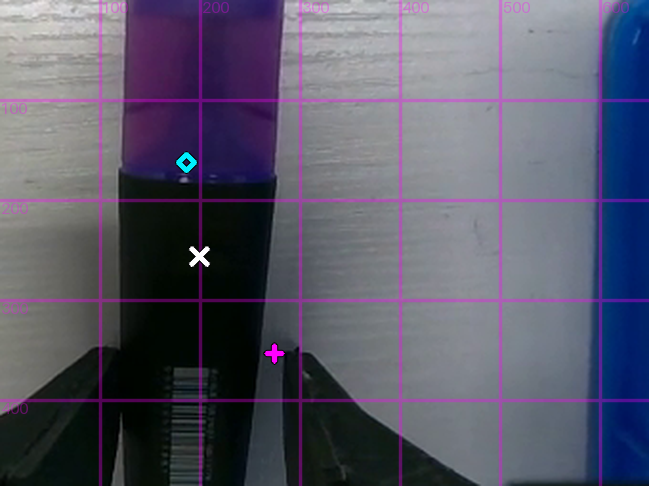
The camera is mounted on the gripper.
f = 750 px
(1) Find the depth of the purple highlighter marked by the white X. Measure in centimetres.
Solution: 12.9
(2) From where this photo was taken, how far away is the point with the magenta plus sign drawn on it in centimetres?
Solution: 15.3
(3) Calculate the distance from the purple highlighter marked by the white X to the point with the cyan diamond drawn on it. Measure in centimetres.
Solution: 1.6
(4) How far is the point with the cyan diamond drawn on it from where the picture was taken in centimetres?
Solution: 12.4
